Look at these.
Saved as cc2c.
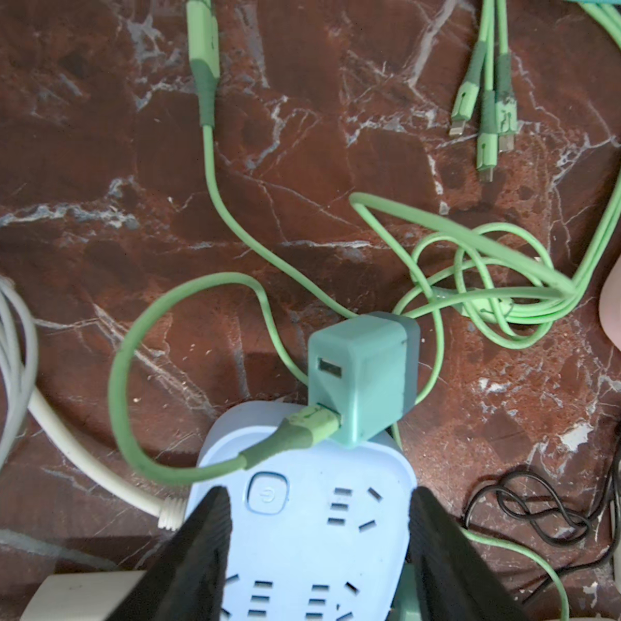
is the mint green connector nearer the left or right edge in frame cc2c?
right
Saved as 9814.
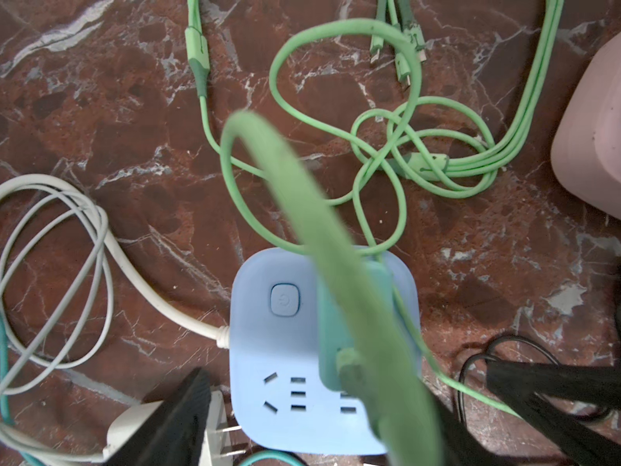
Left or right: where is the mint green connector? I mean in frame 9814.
left
